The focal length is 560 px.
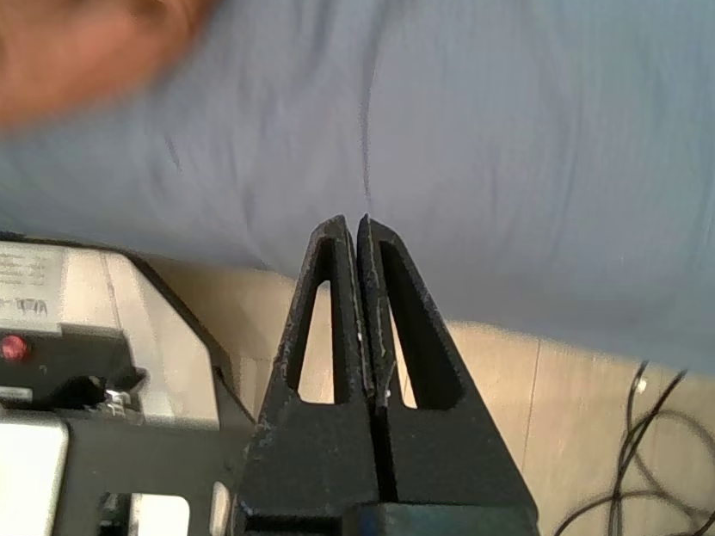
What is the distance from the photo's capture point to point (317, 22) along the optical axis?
1.058 ft

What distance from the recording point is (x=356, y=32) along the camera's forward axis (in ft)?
1.059

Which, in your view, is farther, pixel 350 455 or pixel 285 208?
pixel 285 208

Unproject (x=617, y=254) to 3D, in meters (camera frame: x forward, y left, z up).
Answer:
(0.377, -0.167, 0.009)

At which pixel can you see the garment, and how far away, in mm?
[52,27], 298 mm

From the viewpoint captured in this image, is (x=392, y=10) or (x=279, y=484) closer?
(x=279, y=484)

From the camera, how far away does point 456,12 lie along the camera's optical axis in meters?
0.327

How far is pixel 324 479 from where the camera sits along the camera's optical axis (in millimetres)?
73

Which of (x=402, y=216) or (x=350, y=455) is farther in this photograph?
(x=402, y=216)

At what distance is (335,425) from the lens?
0.080m

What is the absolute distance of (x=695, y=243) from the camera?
0.371 meters

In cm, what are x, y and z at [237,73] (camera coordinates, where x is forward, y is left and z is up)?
(32.6, 7.2, 11.7)

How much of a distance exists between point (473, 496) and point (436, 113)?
285 millimetres

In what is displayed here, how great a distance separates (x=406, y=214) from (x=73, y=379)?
499mm

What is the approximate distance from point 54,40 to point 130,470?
0.915ft

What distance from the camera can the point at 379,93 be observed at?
0.322 metres

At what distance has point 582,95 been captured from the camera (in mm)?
338

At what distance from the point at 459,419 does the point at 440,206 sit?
28.3 cm
